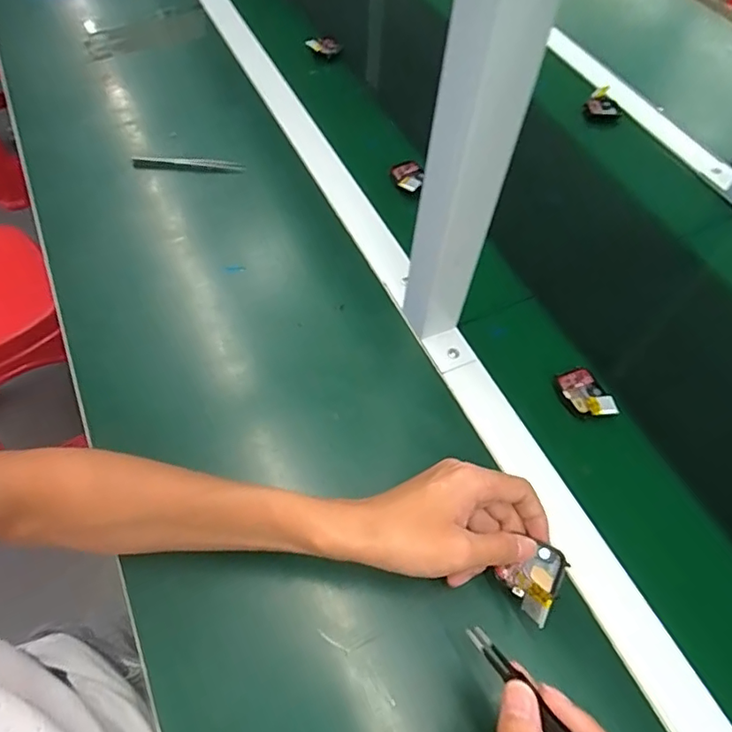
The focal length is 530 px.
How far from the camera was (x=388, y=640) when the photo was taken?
375 millimetres

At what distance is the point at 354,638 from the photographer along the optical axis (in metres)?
0.373

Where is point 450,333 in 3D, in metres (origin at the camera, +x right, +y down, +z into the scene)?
(0.081, -0.031, 0.509)

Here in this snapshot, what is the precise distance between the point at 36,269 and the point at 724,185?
3.286 ft

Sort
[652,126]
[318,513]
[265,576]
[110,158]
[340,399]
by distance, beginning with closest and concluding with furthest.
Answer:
[318,513], [265,576], [340,399], [110,158], [652,126]

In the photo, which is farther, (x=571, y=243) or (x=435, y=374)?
(x=571, y=243)

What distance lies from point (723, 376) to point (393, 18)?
43.15 inches

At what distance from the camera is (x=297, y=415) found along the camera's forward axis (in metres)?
0.471

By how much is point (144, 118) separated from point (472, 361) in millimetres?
511

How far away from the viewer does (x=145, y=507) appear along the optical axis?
352 mm

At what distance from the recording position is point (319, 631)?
372mm

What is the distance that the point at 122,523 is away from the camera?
1.169 ft

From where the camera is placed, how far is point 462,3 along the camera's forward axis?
0.933ft

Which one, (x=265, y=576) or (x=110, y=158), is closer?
(x=265, y=576)

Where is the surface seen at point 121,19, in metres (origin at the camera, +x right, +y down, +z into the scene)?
(-0.361, -0.512, 0.788)

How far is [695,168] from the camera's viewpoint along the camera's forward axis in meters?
0.662

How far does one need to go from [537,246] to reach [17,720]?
662 mm

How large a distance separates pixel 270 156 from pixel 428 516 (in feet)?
1.571

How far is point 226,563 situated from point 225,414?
0.135 meters

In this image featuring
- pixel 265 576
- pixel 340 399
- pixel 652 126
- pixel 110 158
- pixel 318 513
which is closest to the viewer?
pixel 318 513

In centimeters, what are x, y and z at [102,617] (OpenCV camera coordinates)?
(-27.4, 26.2, 55.6)

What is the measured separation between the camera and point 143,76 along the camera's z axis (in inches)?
28.13

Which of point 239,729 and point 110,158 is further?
point 110,158
